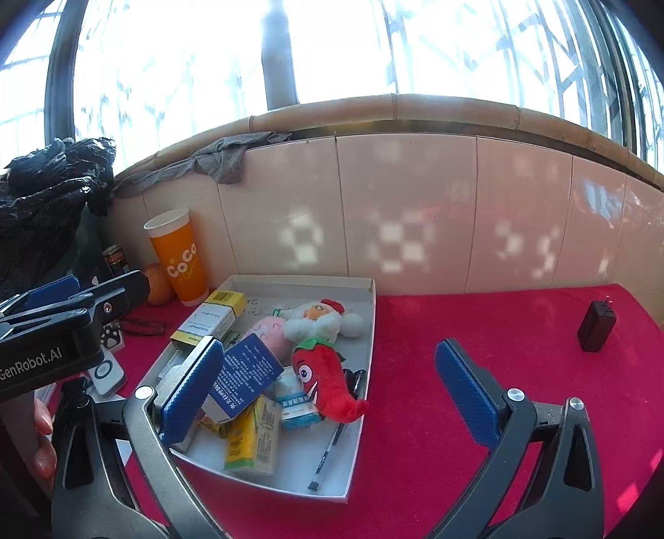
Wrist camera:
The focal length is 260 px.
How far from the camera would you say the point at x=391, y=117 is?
31.3 cm.
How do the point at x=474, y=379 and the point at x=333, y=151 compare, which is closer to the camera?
The point at x=474, y=379.
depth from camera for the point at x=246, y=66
43.0 cm.
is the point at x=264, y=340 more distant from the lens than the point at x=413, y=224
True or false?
False.
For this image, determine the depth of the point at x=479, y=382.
7.1 cm.
